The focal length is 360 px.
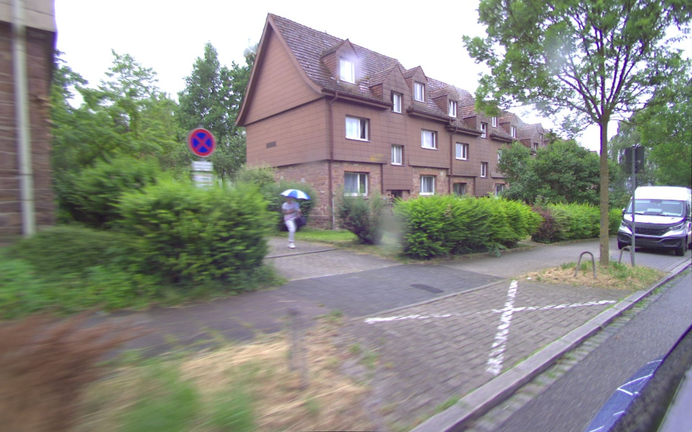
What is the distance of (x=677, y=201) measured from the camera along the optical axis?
1385cm

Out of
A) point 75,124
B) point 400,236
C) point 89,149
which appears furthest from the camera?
point 75,124

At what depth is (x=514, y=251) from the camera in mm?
11774

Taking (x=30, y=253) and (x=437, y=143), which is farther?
(x=437, y=143)

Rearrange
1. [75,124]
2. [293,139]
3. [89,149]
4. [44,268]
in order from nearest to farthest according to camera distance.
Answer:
[44,268] < [89,149] < [75,124] < [293,139]

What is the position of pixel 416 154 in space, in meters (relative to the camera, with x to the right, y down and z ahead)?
(4.28, -3.15, 20.53)

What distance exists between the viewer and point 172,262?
5.26 metres

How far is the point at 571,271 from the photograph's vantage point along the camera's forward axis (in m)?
8.03

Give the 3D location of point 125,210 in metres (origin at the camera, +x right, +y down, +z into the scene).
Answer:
(-3.29, -0.01, 5.46)

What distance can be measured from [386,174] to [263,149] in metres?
7.28

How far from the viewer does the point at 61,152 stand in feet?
43.9

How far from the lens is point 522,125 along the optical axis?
116 ft

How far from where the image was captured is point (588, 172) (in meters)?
19.1

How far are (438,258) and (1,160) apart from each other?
8.95 m

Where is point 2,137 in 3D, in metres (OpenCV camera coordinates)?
(-5.32, -1.12, 5.62)

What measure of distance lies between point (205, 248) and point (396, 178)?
15.1 metres

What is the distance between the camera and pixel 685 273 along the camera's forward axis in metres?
9.23

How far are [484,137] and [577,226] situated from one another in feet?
38.0

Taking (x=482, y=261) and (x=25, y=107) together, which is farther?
(x=482, y=261)

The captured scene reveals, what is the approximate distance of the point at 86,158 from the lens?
13086mm

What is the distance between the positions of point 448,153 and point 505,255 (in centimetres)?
1283

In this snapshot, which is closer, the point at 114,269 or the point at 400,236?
the point at 114,269

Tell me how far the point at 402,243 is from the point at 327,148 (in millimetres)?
8055
